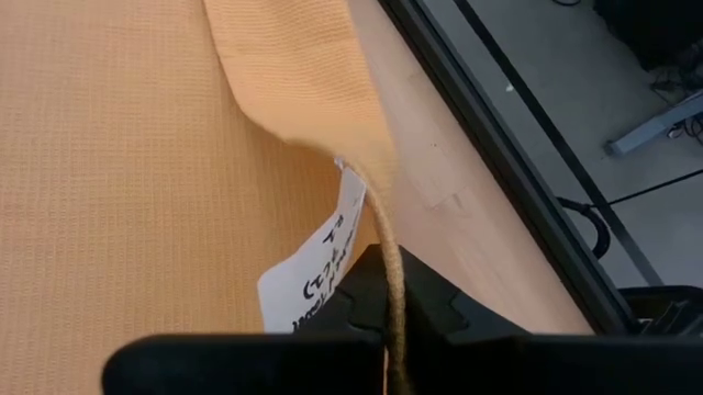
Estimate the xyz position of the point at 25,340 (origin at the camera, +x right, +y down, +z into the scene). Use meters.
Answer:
(-0.145, 0.062, 0.157)

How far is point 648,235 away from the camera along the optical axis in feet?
5.179

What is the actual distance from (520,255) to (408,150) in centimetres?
10.7

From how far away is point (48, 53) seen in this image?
0.194 meters

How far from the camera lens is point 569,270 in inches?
9.59

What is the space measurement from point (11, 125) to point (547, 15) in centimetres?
222.7

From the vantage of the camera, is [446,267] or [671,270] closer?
[446,267]

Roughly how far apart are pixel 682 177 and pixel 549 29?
952 mm

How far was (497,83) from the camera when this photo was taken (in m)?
1.590

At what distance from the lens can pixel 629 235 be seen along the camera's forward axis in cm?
154.6

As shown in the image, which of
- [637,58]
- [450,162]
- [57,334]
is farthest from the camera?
[637,58]

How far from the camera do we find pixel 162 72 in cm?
20.8

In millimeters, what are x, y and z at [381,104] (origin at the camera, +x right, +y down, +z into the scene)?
(20, -67, 250)

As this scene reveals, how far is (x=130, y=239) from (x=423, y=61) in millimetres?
223

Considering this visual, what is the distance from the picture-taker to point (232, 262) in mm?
188

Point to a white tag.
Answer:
(313, 273)

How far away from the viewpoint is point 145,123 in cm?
19.7

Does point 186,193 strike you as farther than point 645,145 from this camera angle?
No
